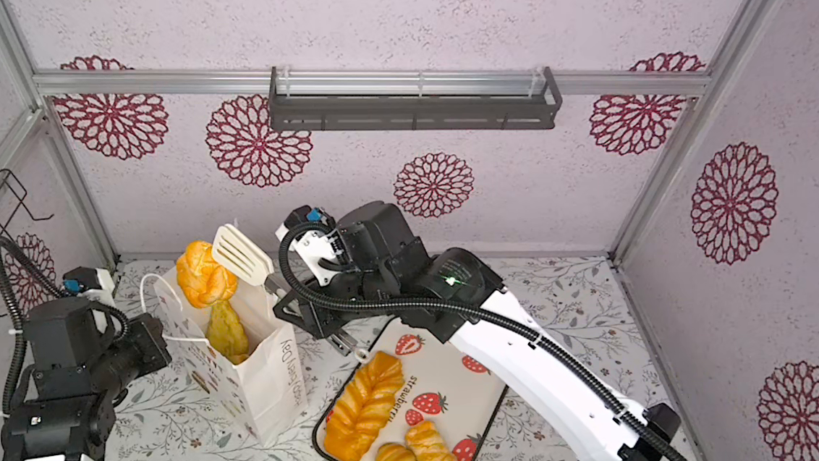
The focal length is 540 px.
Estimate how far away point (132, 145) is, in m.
1.06
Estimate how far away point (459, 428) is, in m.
0.95
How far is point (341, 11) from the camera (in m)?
0.87
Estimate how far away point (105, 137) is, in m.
1.04
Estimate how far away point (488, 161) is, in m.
1.10
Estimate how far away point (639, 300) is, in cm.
122.8
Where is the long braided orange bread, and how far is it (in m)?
(359, 415), 0.955 m
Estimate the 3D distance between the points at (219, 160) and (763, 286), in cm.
99.4
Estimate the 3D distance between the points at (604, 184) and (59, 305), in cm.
106.9
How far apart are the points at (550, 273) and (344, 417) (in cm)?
60.2
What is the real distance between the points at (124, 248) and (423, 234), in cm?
70.2
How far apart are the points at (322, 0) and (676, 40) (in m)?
0.60
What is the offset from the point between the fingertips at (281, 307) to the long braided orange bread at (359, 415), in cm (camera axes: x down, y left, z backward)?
19.1, -11.2, -24.7
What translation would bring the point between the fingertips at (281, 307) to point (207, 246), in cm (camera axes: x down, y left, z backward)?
-8.2, 10.1, -1.5
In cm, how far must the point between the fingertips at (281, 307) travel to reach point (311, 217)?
14.5
